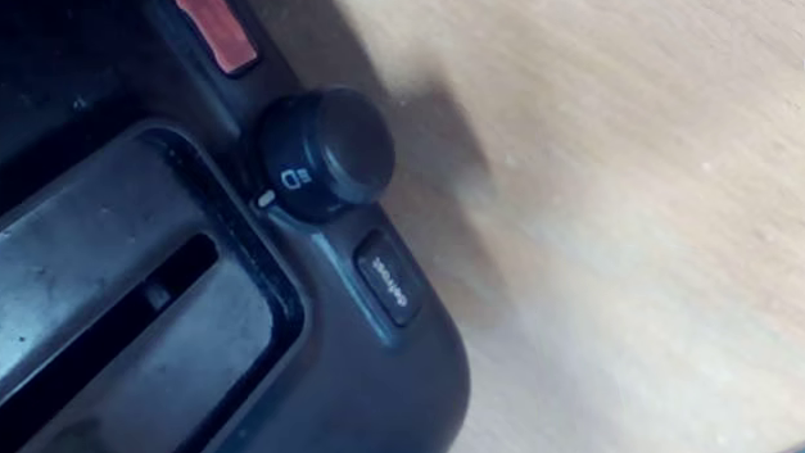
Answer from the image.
Input: Could the gripper sweep through the whole right half of the photo and hit the small red button @ 213,25?
Output: no
Input: If the photo is trimmed a little at a time from the bottom, which of the small red button @ 213,25 or the round black dial gets cut off first?
Output: the round black dial
Input: When adding a border on one side to centre the small red button @ 213,25, which side gets the border, left or right?
Output: left
